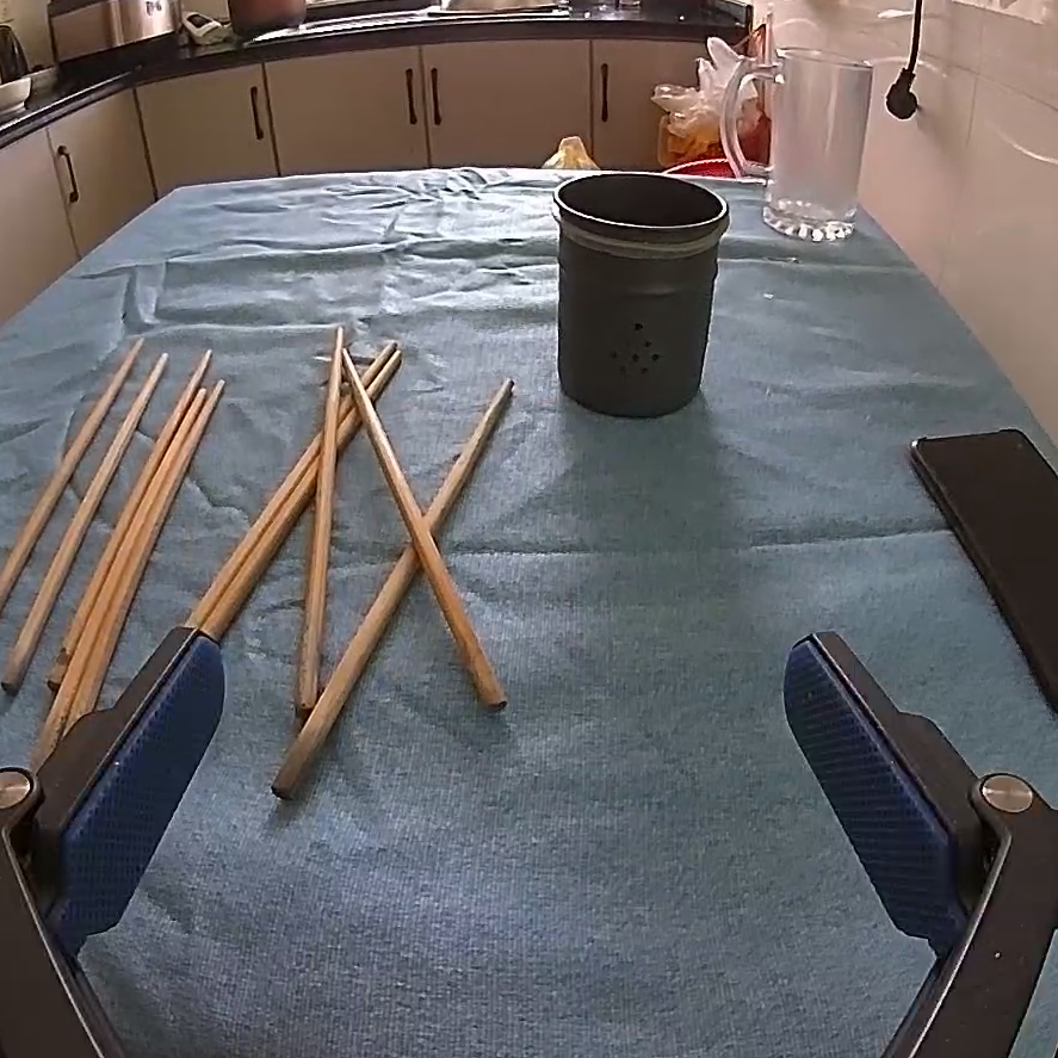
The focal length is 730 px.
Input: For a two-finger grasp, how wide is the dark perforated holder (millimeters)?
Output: To grasp the dark perforated holder, the gripper must open about 73 millimetres.
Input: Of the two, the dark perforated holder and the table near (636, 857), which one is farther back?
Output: In this photo, of the dark perforated holder and the table, the more distant one is the dark perforated holder.
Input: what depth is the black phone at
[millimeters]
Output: The black phone is at a depth of 244 millimetres.
